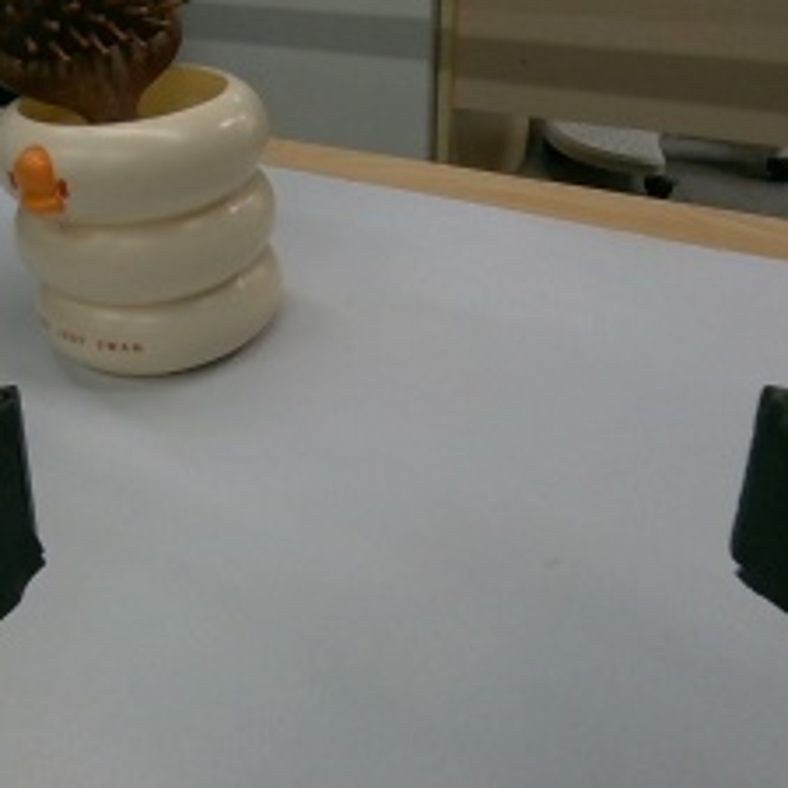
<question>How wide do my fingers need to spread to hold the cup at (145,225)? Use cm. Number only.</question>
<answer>9.3</answer>
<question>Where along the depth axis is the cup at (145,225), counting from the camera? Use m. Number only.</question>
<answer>0.265</answer>
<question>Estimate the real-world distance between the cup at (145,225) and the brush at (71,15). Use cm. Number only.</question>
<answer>8.2</answer>
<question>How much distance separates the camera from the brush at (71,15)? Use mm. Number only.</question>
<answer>271</answer>
